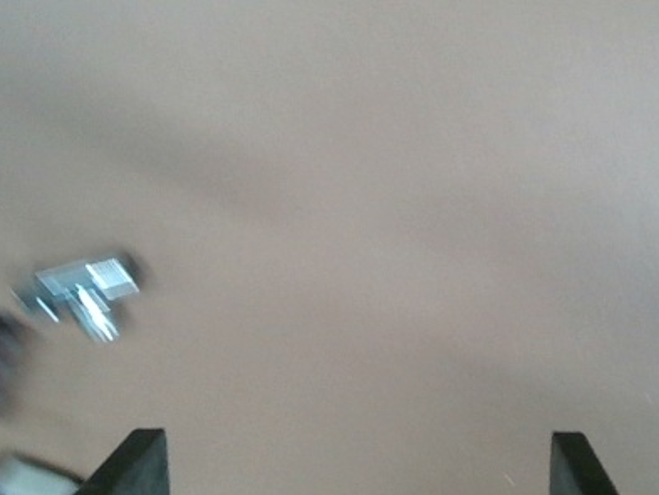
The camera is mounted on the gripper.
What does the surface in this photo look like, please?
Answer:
A plain, smooth beige-grey surface
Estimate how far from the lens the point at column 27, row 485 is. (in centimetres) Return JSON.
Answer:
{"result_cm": 38.5}
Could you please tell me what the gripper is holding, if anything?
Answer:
Nothing
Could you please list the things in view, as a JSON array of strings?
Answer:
["shiny metallic T-shaped object", "dark blurry object at the left edge", "pale object with a dark edge in the bottom-left corner", "two dark gripper fingers", "plain beige-grey surface"]
